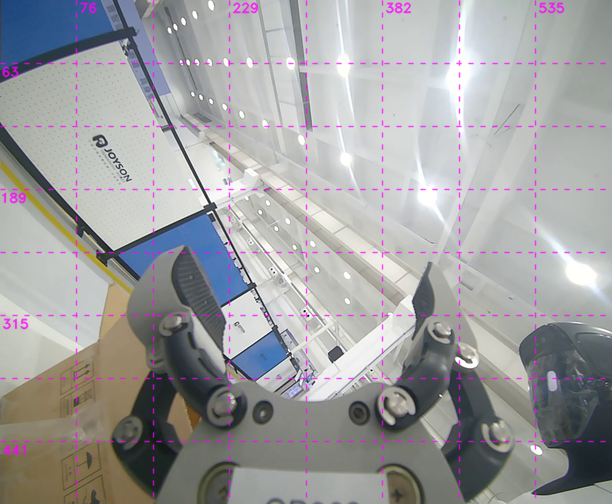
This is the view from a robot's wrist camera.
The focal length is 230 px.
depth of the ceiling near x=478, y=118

11.5 ft

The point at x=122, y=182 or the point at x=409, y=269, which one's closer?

The point at x=122, y=182

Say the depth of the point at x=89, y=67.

4.6 ft

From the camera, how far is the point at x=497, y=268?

14.5 ft

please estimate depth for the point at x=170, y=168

6.7 ft

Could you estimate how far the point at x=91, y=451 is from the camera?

0.7 ft

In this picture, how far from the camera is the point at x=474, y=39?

9.6 ft

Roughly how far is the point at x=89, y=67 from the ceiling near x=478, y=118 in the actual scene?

15.7 ft

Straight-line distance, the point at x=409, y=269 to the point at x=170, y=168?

19.4 ft

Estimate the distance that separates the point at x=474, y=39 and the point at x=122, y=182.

15.6 ft

